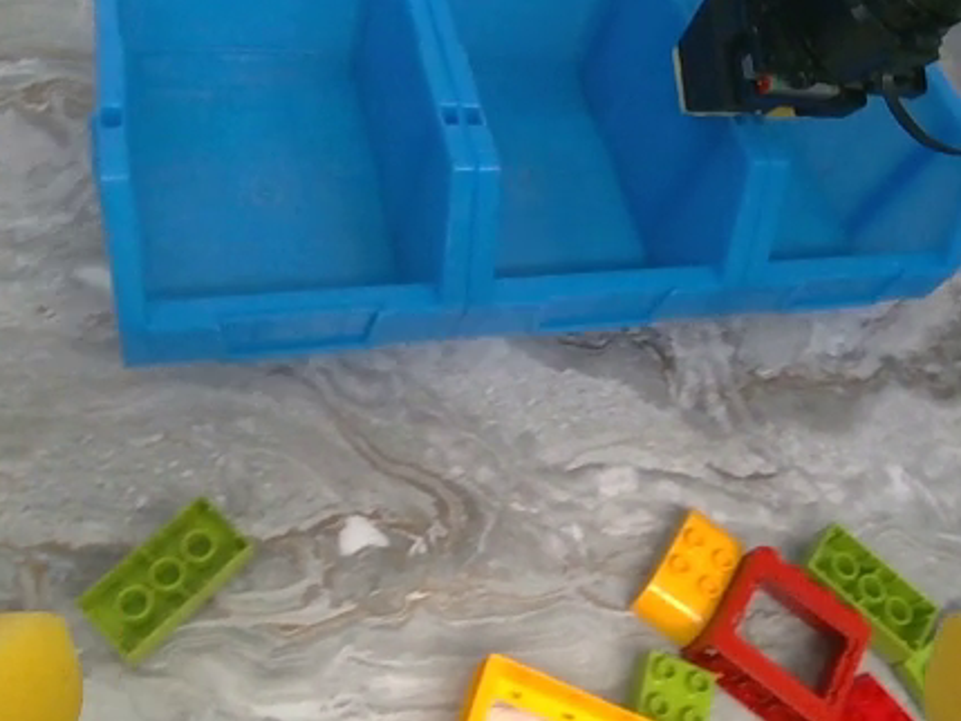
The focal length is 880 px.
Does the small green brick at [166, 578] have to be shifted right or left in the frame to come in line with the gripper?
Answer:
Right.
With the gripper not moving, is it right or left that the lime green lego at [897, 612] must go in the image to align with it?
Answer:
Left.
Along the gripper's pointing axis, does a displacement of 9 cm bring the fingertips beyond the plane level with the small green brick at [166, 578]? Yes or no?
Answer:
No.
